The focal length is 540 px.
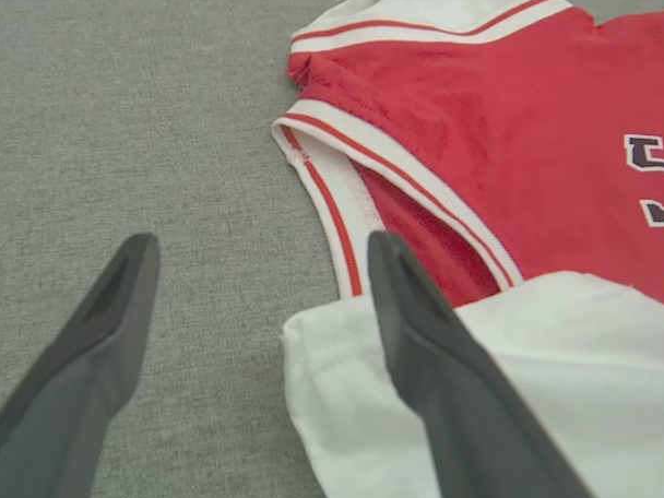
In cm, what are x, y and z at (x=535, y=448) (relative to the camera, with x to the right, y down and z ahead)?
(2.4, 2.4, 6.9)

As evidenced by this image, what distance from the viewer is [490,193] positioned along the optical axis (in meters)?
0.220

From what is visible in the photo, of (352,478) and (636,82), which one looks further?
(636,82)

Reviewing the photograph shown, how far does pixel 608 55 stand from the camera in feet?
0.929

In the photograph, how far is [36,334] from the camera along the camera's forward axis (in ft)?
0.524

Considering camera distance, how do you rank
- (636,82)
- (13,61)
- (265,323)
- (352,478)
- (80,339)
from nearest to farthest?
1. (80,339)
2. (352,478)
3. (265,323)
4. (13,61)
5. (636,82)

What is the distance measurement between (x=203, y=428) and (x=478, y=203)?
0.429ft

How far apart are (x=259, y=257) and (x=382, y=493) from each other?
8.4cm

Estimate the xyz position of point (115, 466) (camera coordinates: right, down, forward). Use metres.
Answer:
(-0.061, 0.062, 0.146)

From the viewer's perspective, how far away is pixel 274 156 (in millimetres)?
217

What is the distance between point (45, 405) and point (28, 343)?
110 mm

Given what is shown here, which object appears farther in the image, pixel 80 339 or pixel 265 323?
pixel 265 323

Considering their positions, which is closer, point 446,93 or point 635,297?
point 635,297

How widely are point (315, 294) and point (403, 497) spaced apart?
0.068 m

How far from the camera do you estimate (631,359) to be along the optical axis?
0.174m

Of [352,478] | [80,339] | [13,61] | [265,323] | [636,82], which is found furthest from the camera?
[636,82]

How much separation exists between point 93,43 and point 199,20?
0.057 m

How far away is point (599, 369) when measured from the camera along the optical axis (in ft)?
0.552

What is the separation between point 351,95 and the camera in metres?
0.218

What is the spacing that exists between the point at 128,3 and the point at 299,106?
13.7cm

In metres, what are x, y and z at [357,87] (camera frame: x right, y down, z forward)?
(0.010, -0.067, 0.220)

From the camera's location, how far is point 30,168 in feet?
0.636

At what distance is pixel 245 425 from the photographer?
6.29 inches
